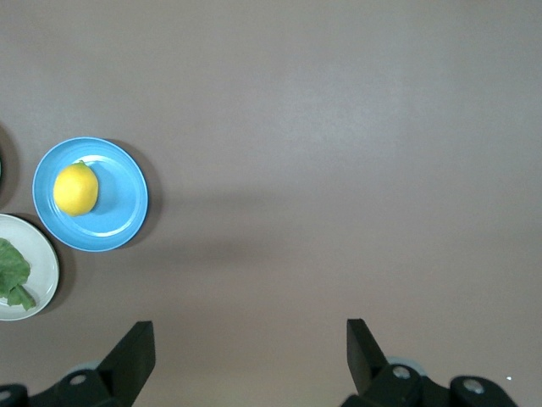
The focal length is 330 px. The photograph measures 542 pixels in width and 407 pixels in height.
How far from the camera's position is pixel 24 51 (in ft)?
1.794

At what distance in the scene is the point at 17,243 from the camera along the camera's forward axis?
584 millimetres

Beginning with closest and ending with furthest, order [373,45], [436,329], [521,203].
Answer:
[373,45]
[521,203]
[436,329]

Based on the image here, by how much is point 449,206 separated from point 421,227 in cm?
6.0

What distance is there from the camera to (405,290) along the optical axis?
1.962 ft

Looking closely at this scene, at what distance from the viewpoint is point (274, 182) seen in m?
0.572

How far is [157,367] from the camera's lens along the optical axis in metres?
0.630

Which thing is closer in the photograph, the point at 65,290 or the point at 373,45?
the point at 373,45

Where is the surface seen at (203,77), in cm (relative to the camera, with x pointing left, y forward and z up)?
(11.6, 54.8, 21.3)

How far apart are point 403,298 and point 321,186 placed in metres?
0.260

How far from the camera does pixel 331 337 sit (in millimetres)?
615

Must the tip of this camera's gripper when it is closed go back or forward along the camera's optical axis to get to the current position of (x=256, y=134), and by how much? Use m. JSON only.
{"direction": "forward", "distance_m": 0.397}

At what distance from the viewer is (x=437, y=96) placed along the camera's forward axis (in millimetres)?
545

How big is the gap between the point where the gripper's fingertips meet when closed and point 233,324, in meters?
0.484

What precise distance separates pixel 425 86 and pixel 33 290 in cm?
78.1

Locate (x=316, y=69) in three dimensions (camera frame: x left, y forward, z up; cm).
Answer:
(-7.2, 54.2, 22.5)

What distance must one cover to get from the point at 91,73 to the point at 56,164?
167 millimetres

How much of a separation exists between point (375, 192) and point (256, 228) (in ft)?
0.717

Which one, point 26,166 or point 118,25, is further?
point 26,166

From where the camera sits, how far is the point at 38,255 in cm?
58.7

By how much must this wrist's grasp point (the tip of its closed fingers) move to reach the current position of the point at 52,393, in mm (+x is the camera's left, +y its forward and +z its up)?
(58, -63, 1)

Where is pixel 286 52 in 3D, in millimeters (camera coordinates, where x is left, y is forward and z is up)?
(-22, 539, 251)

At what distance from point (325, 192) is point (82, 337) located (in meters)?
0.536

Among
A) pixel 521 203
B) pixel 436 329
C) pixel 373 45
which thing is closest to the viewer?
pixel 373 45

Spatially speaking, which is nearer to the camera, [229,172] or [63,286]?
[229,172]

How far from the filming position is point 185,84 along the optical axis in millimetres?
550

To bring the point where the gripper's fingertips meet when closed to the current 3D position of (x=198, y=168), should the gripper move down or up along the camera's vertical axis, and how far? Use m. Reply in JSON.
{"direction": "up", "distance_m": 0.123}
